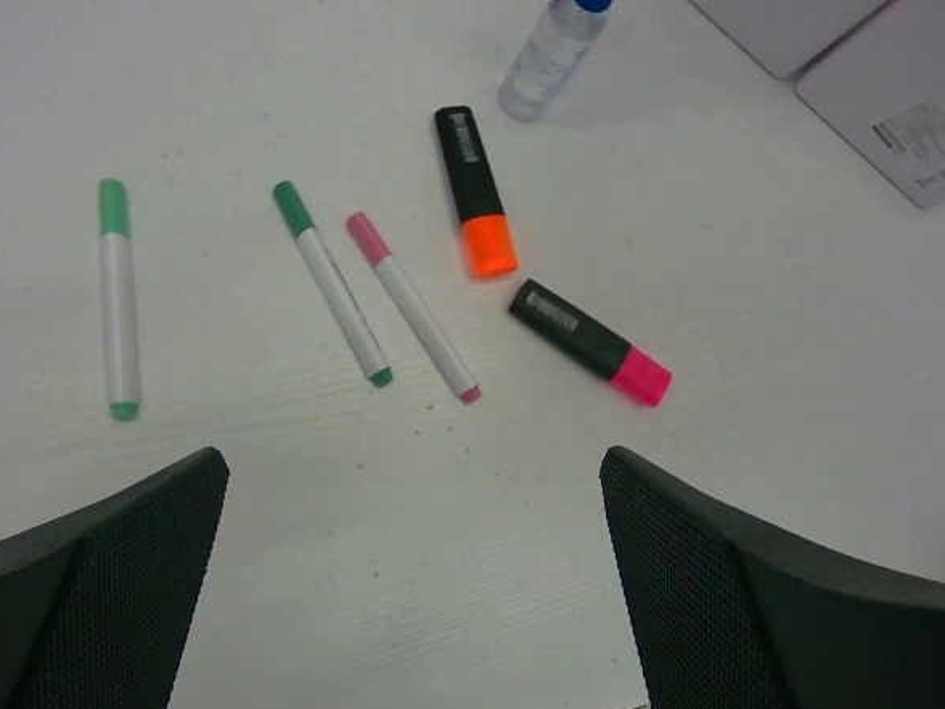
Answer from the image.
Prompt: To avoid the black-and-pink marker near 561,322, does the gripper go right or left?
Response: left

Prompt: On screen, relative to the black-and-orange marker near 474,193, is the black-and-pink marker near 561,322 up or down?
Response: down

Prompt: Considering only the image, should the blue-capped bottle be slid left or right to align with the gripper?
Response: left

